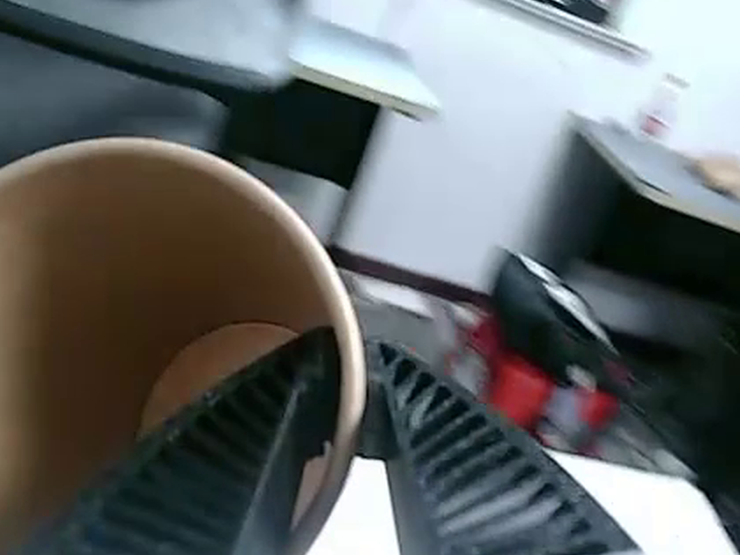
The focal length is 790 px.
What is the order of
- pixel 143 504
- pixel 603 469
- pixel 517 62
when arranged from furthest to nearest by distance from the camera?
pixel 517 62
pixel 603 469
pixel 143 504

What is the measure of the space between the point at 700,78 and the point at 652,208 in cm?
39.1

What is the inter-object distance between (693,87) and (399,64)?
0.960 m

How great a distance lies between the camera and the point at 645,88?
2204 millimetres

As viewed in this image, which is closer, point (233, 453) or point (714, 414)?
point (233, 453)

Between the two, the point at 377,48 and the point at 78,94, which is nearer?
the point at 78,94

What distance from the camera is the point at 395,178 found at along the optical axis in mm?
2280

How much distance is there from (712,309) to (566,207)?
0.568 metres

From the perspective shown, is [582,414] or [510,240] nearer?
[582,414]

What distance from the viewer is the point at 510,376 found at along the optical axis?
1.538m

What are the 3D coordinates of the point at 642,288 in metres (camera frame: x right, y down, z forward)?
(0.829, 0.033, 2.394)

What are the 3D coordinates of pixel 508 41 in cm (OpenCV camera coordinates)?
(37.4, -64.0, 211.0)

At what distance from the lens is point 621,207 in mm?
2218

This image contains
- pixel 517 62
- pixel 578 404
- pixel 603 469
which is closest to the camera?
pixel 603 469

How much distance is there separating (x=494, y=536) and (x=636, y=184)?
6.167ft

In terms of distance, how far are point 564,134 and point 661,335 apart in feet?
2.393

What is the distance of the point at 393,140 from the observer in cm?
222.1

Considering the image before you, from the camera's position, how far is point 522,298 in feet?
5.093

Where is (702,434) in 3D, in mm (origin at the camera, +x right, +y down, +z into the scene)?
(817, 385, 1950)

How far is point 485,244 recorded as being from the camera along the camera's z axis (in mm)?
2420

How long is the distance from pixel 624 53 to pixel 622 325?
831mm

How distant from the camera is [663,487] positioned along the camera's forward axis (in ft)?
2.222

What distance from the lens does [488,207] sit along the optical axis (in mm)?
2355
